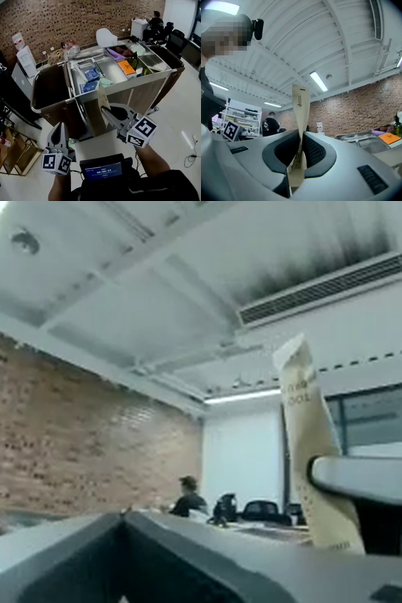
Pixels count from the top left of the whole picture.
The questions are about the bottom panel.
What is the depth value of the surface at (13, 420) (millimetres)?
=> Roughly 2979 mm from the viewpoint.
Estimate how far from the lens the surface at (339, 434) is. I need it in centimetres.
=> I'd estimate 536.7 cm.
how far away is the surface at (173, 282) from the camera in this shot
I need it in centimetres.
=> It's about 288.5 cm away.
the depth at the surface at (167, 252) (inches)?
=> Close to 86.5 in.
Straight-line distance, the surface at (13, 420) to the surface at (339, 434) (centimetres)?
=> Somewhere around 550.5 cm.
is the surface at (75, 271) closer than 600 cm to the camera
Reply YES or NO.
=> YES
